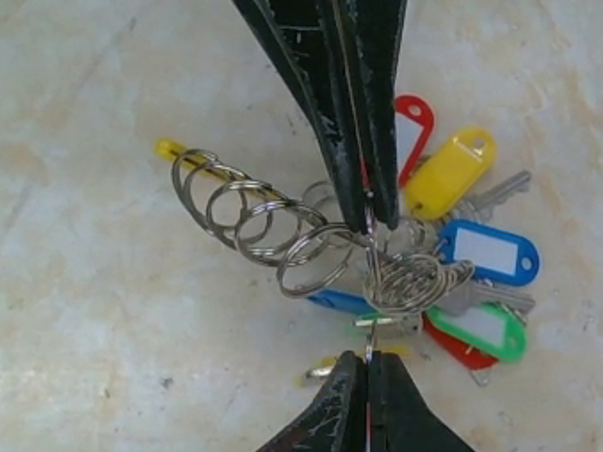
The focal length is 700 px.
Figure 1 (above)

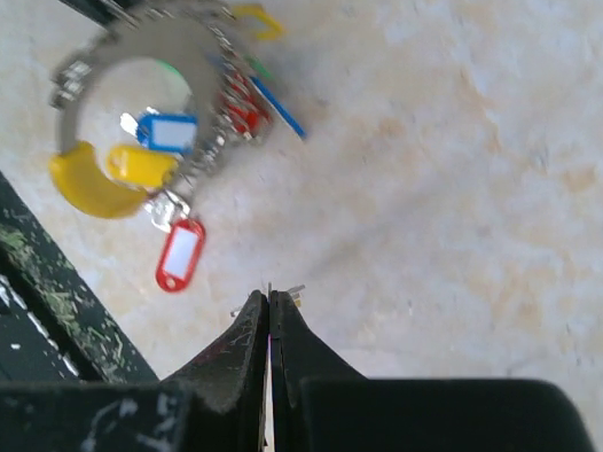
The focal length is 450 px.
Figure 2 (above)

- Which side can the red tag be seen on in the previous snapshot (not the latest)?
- right
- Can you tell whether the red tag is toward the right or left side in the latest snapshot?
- left
